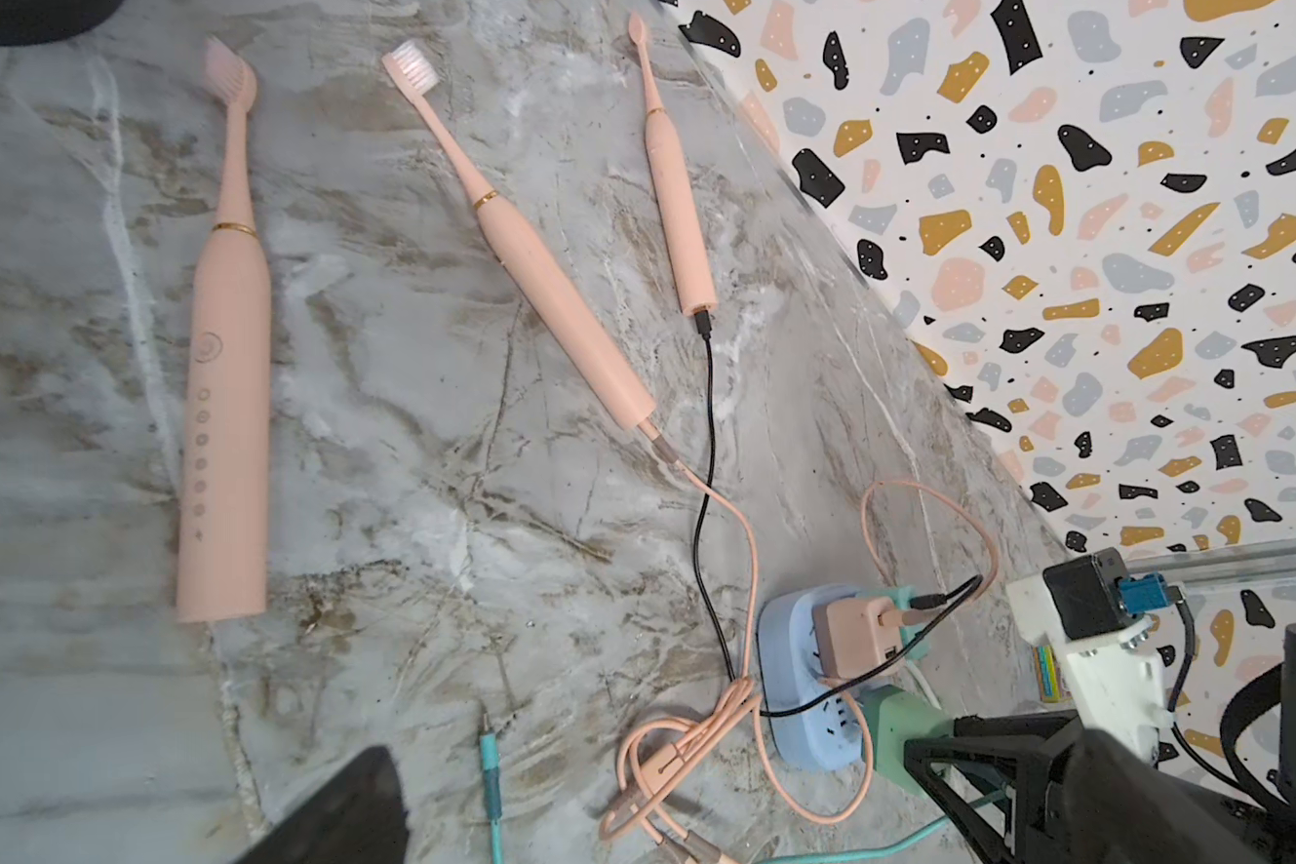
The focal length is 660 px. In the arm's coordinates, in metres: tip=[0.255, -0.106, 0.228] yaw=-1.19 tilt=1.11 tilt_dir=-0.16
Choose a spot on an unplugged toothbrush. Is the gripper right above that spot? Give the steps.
Unplugged toothbrush: at (225, 397)
Where the gripper would land: (286, 733)
Offset right in the image ≈ -0.046 m
Offset up in the image ≈ 0.103 m
Image right, in the arm's axes = (cos(yaw), sin(yaw)) = (cos(-1.19), sin(-1.19)) = (0.372, -0.928)
Image up, in the arm's axes = (-sin(yaw), cos(yaw)) = (0.928, 0.372)
Move = offset right × image right + offset up × image up = -0.046 × (0.372, -0.928) + 0.103 × (0.928, 0.372) = (0.078, 0.081) m
Target = tip + move = (0.255, -0.106) + (0.078, 0.081) = (0.333, -0.025) m
Length of the move = √(0.078² + 0.081²) = 0.112 m
Lined up (within 0.02 m)? 0.112 ≥ 0.02, so no
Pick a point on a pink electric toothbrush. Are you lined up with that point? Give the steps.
Pink electric toothbrush: at (661, 133)
Where the gripper would land: (286, 733)
Offset right in the image ≈ 0.140 m
Offset up in the image ≈ 0.342 m
Image right, in the arm's axes = (cos(yaw), sin(yaw)) = (cos(-1.19), sin(-1.19)) = (0.372, -0.928)
Image up, in the arm's axes = (-sin(yaw), cos(yaw)) = (0.928, 0.372)
Move = offset right × image right + offset up × image up = 0.140 × (0.372, -0.928) + 0.342 × (0.928, 0.372) = (0.369, -0.003) m
Target = tip + move = (0.255, -0.106) + (0.369, -0.003) = (0.624, -0.109) m
Length of the move = √(0.369² + (-0.003)²) = 0.369 m
Lined up (within 0.02 m)? 0.369 ≥ 0.02, so no
